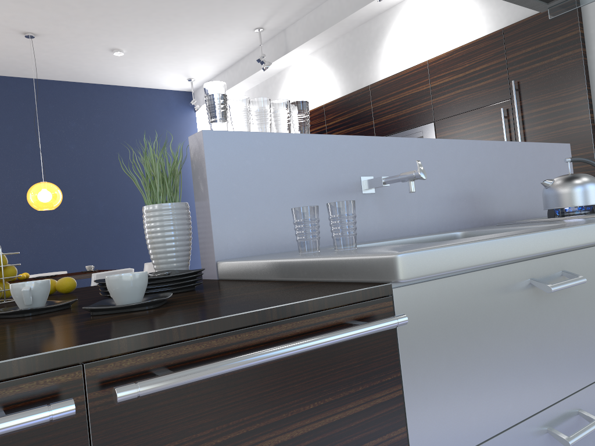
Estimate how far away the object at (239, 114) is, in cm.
166.7
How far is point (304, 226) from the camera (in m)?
1.289
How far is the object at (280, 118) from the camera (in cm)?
176.1
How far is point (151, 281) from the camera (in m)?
1.257
